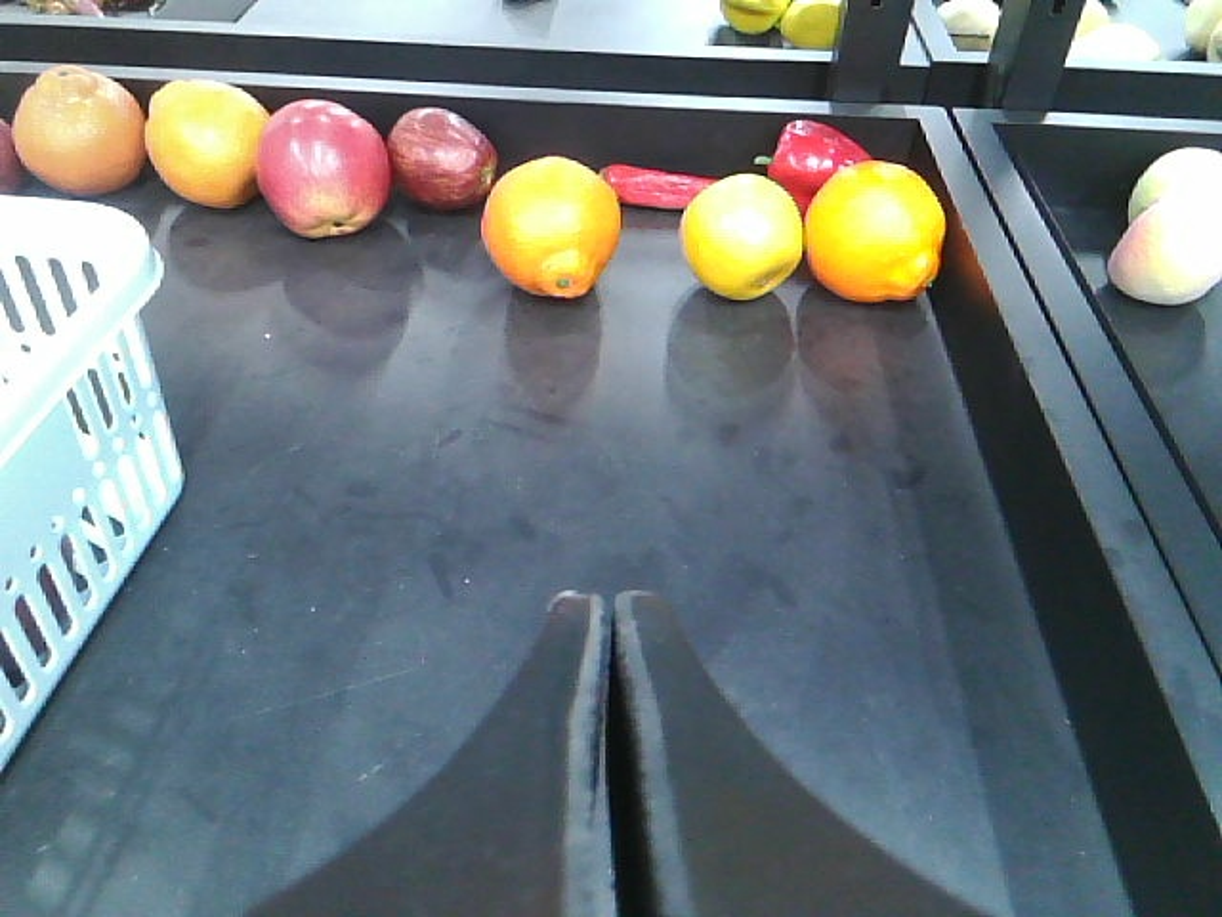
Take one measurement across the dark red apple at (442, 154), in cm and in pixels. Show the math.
Physical span: about 7.1 cm
Opposite edges: (419, 200), (461, 117)
Span in pixels = sqrt((461 - 419)^2 + (200 - 117)^2) = 93 px
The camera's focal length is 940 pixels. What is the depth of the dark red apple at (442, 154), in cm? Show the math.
Depth = focal length * physical span / span in pixels = 940 * 7.1 / 93 = 71.8 cm
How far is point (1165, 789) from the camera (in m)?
0.35
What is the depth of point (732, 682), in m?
0.43
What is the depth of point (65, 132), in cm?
70.4
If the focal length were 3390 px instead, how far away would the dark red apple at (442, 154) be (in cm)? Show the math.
Depth = focal length * physical span / span in pixels = 3390 * 7.1 / 93 = 258.8 cm
